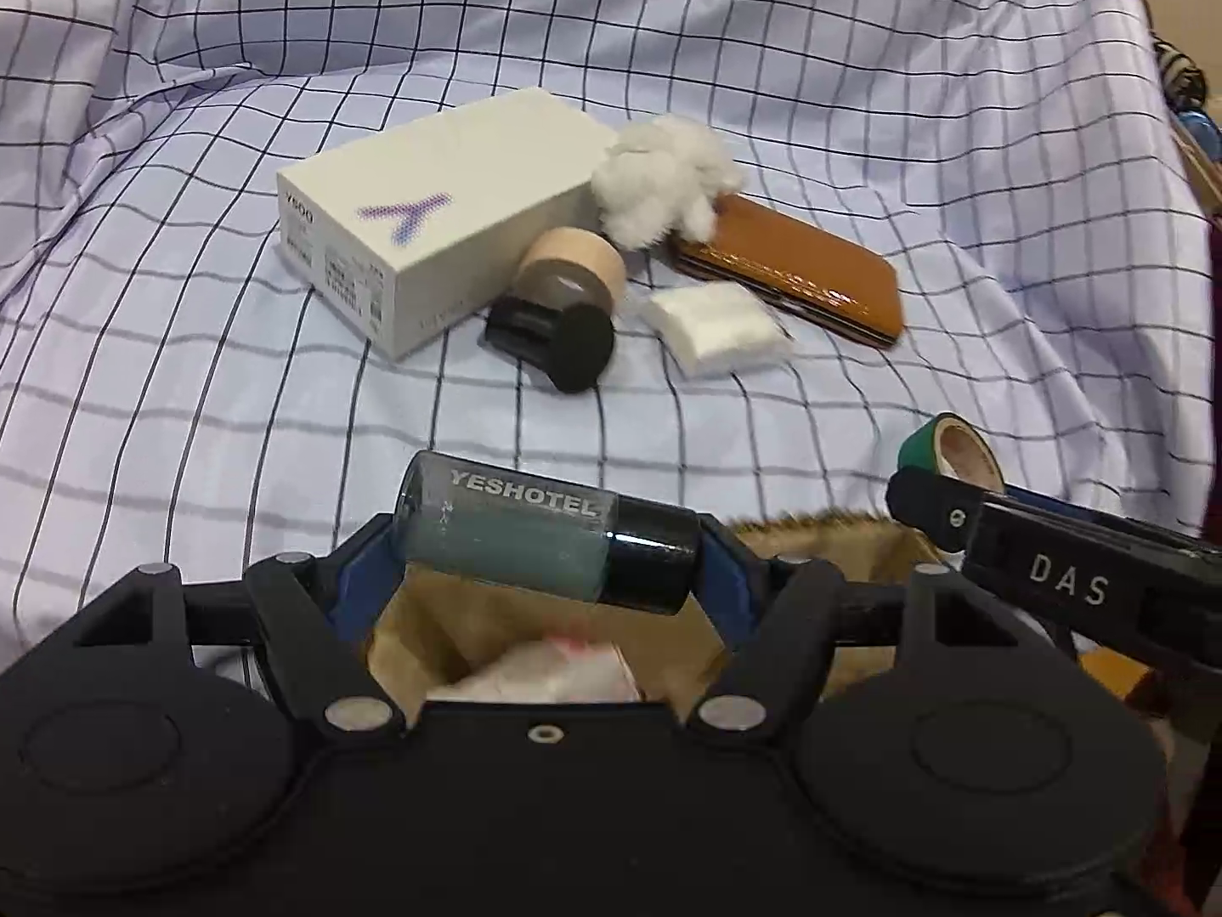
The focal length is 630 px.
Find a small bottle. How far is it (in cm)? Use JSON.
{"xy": [543, 535], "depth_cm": 12.8}
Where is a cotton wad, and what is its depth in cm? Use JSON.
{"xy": [666, 178], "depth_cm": 31.6}
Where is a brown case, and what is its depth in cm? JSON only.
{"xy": [806, 272], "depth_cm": 35.0}
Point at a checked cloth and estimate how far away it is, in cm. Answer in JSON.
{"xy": [203, 378], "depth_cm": 24.8}
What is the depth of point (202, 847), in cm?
3.6
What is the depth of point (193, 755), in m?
0.05
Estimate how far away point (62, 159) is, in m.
0.28
